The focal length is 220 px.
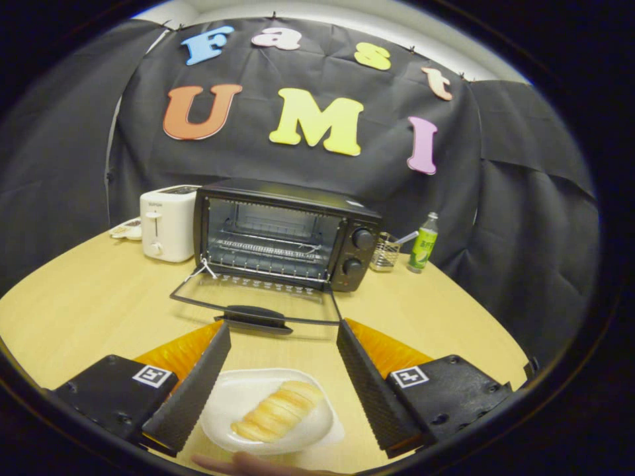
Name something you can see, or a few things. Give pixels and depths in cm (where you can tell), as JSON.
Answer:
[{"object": "white plate", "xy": [237, 399], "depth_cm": 15.7}, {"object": "black toaster oven", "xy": [286, 234], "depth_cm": 57.2}, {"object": "green bottle", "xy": [424, 243], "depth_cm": 60.0}, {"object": "white pop-up toaster", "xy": [169, 223], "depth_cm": 35.0}, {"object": "wooden table", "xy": [82, 311]}, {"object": "small wire basket", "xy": [386, 253]}]

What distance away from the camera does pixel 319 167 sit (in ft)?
2.452

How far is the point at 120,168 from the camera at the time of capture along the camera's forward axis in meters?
0.564

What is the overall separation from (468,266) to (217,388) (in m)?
1.190

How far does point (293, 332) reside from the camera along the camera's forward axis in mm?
292

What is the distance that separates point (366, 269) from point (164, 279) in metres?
0.391

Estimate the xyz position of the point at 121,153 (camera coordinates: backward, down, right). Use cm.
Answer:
(-54.4, -42.6, -78.2)

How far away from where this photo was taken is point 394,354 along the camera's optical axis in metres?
0.094

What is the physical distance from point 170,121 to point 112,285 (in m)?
0.725

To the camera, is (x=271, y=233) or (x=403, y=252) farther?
(x=403, y=252)

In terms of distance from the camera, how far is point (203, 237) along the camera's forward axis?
351 mm

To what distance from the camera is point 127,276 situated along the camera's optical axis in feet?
0.960

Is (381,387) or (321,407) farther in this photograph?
(321,407)

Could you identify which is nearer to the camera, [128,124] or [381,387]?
[381,387]

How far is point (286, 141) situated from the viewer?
707 mm

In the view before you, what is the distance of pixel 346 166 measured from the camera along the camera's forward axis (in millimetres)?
766

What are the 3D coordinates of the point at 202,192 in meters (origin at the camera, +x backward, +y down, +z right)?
(-0.319, -0.091, -0.190)

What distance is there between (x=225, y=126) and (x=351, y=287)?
73.3 centimetres
